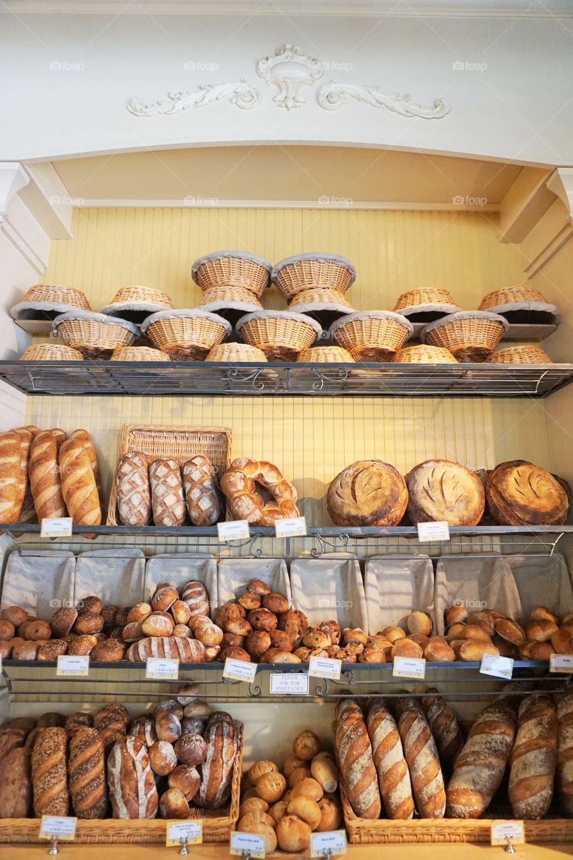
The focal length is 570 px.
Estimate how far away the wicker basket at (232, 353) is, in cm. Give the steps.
Edges: (205, 358), (267, 358)
Physical size ≈ 24.8 cm
Size in pixels = 267 − 205 = 62 px
Distance from the camera = focal length × physical size / size in pixels = 570 × 24.8 / 62 = 228.0 cm
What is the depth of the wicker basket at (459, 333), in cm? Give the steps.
Edges: (420, 336), (503, 336)
Physical size ≈ 35.2 cm
Size in pixels = 503 − 420 = 83 px
Distance from the camera = focal length × physical size / size in pixels = 570 × 35.2 / 83 = 241.7 cm
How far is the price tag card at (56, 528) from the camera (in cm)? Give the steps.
Edges: (40, 528), (72, 527)
Physical size ≈ 12.0 cm
Size in pixels = √((72 − 40)² + (528 − 527)²) = 32 px
Distance from the camera = focal length × physical size / size in pixels = 570 × 12.0 / 32 = 213.8 cm
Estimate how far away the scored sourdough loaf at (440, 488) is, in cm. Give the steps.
Edges: (408, 493), (485, 493)
Physical size ≈ 30.9 cm
Size in pixels = 485 − 408 = 77 px
Distance from the camera = focal length × physical size / size in pixels = 570 × 30.9 / 77 = 228.7 cm
